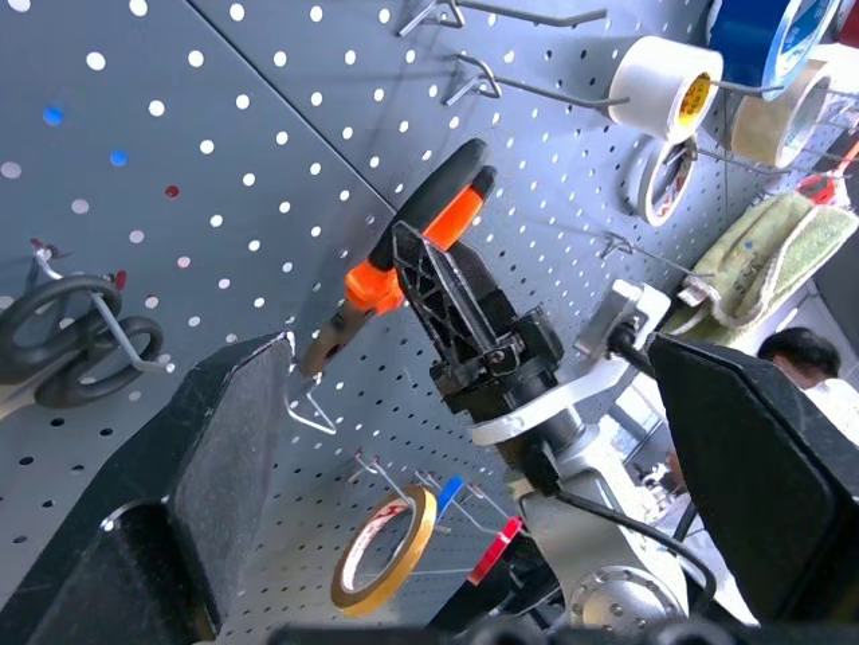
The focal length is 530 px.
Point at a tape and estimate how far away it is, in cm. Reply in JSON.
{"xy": [663, 74], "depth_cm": 33.5}
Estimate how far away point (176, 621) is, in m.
0.07
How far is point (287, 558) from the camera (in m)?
0.43
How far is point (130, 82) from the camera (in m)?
0.18
